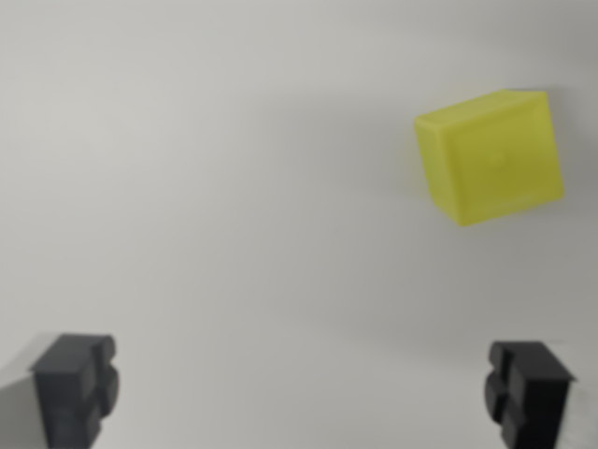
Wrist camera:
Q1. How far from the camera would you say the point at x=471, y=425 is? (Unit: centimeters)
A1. 33.9

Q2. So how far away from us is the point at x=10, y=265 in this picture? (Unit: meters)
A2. 0.311

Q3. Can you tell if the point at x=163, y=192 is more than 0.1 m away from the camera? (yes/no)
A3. Yes

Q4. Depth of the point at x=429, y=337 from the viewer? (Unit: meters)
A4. 0.321

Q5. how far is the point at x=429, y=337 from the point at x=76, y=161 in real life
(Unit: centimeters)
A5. 25.4

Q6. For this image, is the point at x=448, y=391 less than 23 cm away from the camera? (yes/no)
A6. No

